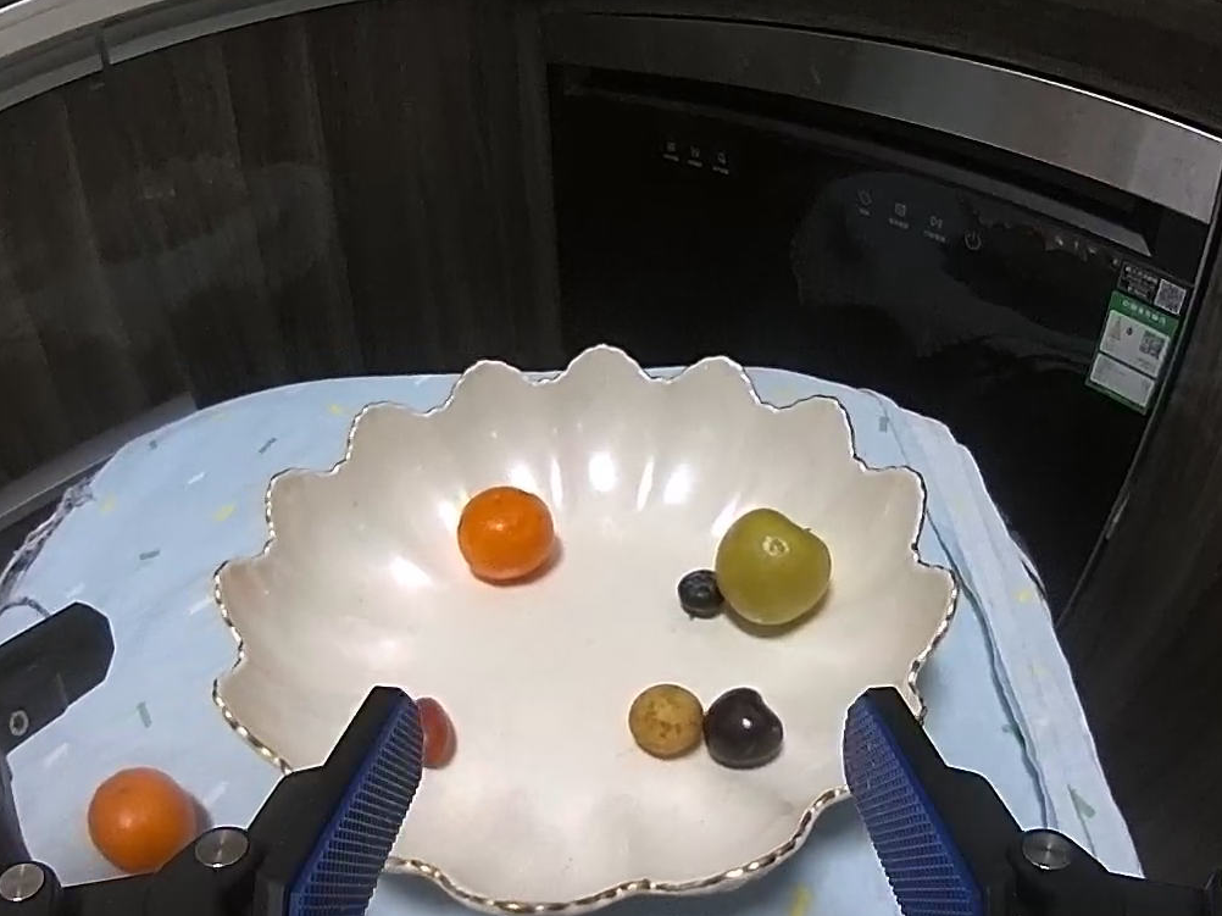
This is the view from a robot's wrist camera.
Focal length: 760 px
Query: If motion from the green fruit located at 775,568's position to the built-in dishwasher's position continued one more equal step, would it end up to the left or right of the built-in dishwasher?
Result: right
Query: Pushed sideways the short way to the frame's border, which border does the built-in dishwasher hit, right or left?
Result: right
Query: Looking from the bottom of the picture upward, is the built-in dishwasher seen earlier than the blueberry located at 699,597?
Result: no
